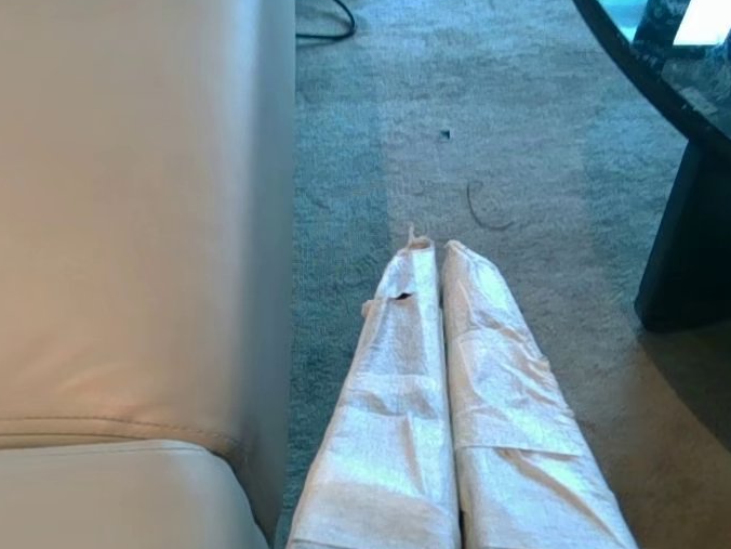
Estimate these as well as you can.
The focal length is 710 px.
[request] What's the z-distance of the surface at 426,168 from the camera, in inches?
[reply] 39.5 inches
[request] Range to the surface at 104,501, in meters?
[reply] 0.300 meters
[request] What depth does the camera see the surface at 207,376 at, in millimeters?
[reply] 349 millimeters
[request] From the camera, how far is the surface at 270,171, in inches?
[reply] 19.5 inches
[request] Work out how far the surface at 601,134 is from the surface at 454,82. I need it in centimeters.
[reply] 24.0 centimeters
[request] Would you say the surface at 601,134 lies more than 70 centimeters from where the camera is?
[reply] yes
